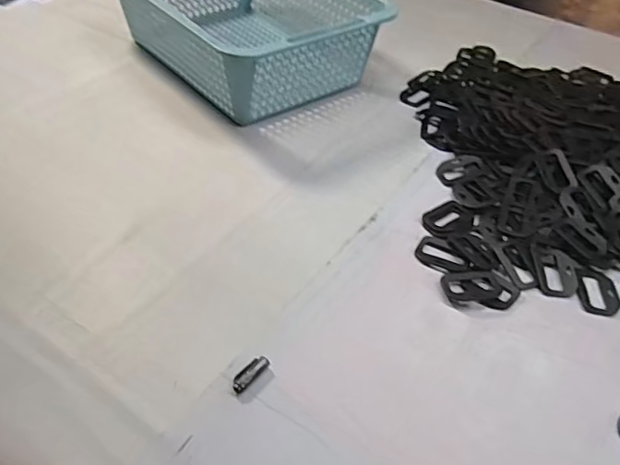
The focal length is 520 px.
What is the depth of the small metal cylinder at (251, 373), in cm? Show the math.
Edges: (232, 390), (266, 357)
Physical size ≈ 4.2 cm
Size in pixels = sqrt((266 - 232)^2 + (390 - 357)^2) = 47 px
Depth = focal length * physical size / size in pixels = 520 * 4.2 / 47 = 46.5 cm
